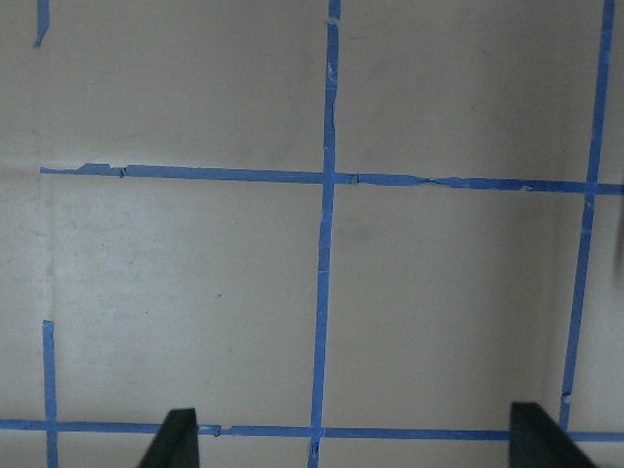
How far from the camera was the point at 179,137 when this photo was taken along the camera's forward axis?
1.465 ft

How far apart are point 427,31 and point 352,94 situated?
0.083 metres

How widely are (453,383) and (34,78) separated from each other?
46.2 cm

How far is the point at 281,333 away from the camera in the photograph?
1.558 feet

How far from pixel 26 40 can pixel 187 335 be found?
28.9 centimetres

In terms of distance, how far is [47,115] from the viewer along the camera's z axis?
17.32 inches

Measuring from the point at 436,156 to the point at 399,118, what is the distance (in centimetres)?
4.7

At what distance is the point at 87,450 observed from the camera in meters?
0.484

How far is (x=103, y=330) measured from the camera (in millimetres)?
468

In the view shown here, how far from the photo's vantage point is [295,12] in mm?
435

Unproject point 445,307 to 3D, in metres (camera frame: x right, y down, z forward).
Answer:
(0.123, 0.068, 0.477)

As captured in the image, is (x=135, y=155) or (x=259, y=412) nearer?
(x=135, y=155)

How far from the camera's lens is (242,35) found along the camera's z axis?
436 mm

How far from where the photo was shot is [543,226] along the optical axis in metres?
0.469

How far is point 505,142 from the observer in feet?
1.500

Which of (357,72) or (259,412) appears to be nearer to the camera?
(357,72)

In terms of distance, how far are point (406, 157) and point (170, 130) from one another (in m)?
0.207

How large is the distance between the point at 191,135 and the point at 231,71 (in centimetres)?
6.5

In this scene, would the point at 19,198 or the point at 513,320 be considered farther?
the point at 513,320

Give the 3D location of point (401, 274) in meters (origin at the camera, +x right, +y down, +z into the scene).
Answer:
(0.081, 0.037, 0.471)

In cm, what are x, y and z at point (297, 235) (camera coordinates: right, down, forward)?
(-1.3, 0.1, 46.2)
